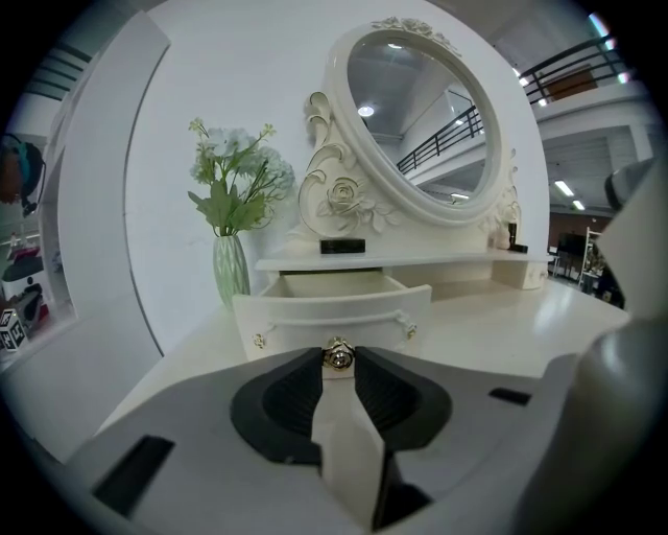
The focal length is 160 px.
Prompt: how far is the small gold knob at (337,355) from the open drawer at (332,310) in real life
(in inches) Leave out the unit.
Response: 1.3

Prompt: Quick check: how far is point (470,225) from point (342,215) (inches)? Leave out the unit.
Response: 12.6

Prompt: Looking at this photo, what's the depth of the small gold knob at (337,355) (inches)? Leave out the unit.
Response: 4.1

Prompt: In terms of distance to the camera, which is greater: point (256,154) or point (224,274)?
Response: point (224,274)

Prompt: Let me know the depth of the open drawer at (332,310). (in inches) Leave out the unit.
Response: 4.5

